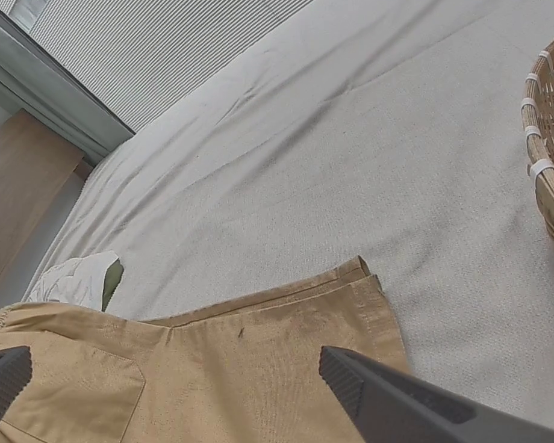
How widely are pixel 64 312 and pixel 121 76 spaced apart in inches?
47.14

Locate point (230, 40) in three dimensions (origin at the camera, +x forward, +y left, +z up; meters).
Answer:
(1.092, 0.144, 0.696)

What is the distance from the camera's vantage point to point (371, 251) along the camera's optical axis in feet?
0.925

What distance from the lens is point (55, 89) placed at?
3.299ft

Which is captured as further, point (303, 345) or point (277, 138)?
point (277, 138)

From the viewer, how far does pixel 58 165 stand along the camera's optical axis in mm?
1133

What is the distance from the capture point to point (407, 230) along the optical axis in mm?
273

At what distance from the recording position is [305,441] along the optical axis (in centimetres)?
20.6

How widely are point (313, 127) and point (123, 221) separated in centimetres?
46.9

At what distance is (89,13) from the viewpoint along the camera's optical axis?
93.2 centimetres

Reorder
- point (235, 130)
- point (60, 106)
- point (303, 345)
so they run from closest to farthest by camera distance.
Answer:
1. point (303, 345)
2. point (235, 130)
3. point (60, 106)

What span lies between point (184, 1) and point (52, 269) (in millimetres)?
1040

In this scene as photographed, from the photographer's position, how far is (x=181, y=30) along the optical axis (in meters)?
1.042

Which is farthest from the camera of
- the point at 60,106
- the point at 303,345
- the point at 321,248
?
the point at 60,106

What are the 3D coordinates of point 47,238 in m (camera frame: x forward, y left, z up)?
(1.030, 0.911, -0.087)

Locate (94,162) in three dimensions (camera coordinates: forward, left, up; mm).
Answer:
(1319, 872, 284)

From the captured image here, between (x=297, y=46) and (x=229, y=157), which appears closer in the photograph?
(x=229, y=157)

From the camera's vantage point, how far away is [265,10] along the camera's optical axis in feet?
3.365

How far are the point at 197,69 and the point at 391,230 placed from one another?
1152mm

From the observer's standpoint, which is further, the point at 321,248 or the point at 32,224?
the point at 32,224

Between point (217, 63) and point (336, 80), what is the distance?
845 millimetres

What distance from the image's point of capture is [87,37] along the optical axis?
99.9cm

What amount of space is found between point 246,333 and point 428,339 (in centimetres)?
15.3
